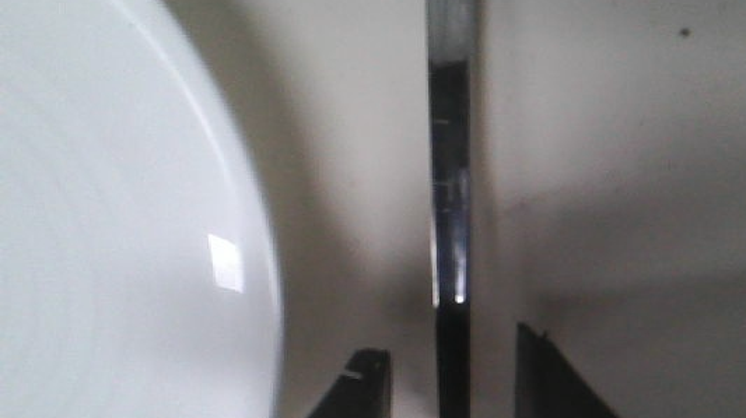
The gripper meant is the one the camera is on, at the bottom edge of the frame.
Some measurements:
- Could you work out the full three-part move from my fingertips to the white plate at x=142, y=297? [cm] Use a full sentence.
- Seen from the gripper's frame, the fingertips reach the white plate at x=142, y=297 by moving 6.4 cm to the left, 0.5 cm up and 2.7 cm forward.
